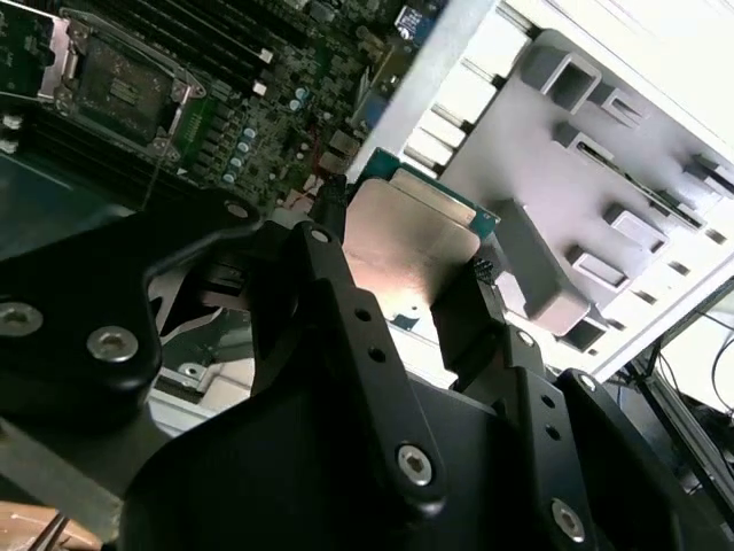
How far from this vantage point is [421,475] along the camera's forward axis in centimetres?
6.1

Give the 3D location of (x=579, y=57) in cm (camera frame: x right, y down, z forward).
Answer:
(14.0, -14.1, 29.4)

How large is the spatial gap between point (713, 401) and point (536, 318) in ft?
5.599

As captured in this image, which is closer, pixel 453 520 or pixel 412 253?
pixel 453 520

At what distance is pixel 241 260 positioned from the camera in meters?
0.103

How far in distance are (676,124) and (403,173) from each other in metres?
0.329

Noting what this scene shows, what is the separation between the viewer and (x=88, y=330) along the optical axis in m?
0.063

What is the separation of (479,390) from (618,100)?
30.2cm

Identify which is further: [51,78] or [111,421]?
[51,78]

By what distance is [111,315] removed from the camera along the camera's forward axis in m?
0.067

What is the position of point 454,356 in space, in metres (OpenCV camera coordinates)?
(0.027, 0.025, 0.135)

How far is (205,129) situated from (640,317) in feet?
1.455

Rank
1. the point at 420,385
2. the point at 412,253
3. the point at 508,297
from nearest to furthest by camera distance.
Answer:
the point at 420,385 < the point at 412,253 < the point at 508,297

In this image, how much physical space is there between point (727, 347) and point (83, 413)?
1.791 m

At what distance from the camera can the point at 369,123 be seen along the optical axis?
0.231m

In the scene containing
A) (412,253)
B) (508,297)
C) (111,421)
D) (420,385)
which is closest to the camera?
(111,421)

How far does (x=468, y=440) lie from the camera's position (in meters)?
0.079

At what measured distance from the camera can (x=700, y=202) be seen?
0.383m

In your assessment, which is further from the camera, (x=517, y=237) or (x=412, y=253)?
(x=517, y=237)

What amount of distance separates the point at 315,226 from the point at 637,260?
0.396m

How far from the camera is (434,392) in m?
0.086

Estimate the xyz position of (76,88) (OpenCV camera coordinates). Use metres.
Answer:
(-0.208, -0.133, 0.325)

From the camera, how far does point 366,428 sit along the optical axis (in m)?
0.064
